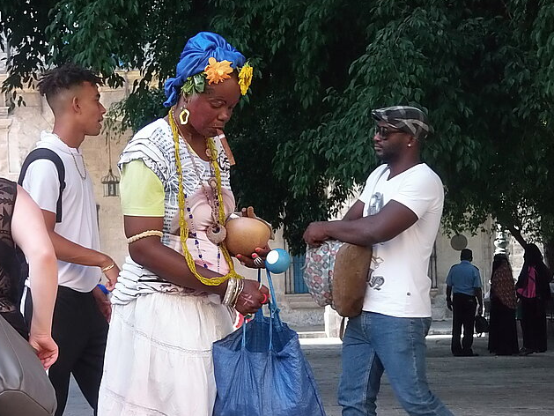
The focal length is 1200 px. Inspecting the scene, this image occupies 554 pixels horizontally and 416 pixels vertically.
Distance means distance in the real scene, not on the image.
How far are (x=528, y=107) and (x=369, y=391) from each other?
19.6 ft

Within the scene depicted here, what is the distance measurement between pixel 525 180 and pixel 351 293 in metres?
8.78

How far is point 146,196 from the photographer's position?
407 centimetres

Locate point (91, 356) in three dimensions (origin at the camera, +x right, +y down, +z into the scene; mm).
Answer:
(-860, 687, 5560)

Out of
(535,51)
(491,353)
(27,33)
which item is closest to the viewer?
(535,51)

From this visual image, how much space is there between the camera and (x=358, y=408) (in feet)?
18.5

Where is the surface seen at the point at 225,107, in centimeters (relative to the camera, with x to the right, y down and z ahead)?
(-18, -36, 426)

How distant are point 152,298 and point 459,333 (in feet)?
56.5

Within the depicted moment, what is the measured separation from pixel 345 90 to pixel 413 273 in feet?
20.0

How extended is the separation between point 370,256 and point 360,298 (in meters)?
0.20

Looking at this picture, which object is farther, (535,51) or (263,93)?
(263,93)

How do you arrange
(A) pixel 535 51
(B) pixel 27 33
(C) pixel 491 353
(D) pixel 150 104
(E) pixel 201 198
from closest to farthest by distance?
(E) pixel 201 198 → (A) pixel 535 51 → (B) pixel 27 33 → (D) pixel 150 104 → (C) pixel 491 353

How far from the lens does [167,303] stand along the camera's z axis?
413cm

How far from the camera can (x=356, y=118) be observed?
10.9 metres

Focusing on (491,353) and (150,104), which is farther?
(491,353)

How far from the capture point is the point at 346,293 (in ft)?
18.3

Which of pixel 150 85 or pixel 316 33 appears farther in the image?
pixel 150 85

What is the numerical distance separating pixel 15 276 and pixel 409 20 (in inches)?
299

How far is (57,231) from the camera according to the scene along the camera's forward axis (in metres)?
5.42

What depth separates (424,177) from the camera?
5.61 m

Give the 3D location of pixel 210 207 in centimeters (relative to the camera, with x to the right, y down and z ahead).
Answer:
(-24, 0, 428)

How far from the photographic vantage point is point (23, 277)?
5454mm

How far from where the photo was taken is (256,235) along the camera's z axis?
14.2 feet
